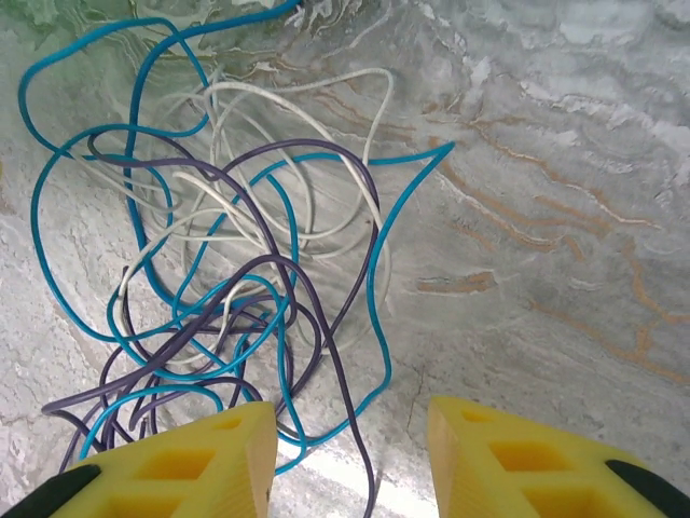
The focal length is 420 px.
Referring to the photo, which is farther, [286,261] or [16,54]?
[16,54]

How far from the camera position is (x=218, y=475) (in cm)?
6.2

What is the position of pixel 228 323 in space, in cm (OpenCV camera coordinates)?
(-4.4, 2.4, 15.6)

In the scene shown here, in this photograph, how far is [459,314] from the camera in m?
0.13

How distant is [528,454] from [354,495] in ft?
0.27

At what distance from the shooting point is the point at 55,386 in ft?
0.61

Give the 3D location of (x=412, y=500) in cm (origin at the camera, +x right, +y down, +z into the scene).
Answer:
(2.0, 7.5, 13.0)

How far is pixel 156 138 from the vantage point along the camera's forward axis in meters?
0.18

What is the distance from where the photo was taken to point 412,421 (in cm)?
13.3

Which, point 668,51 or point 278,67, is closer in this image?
point 668,51

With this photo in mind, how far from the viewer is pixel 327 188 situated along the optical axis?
0.502ft

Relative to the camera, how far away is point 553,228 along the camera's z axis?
0.13 metres

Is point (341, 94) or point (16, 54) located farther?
point (16, 54)

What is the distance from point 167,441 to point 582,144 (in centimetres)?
13.3

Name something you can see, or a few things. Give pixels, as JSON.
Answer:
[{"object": "purple strand", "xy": [345, 378]}]

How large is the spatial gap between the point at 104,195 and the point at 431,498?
0.598 ft

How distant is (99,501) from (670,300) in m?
0.14

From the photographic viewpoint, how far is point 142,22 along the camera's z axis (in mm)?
196
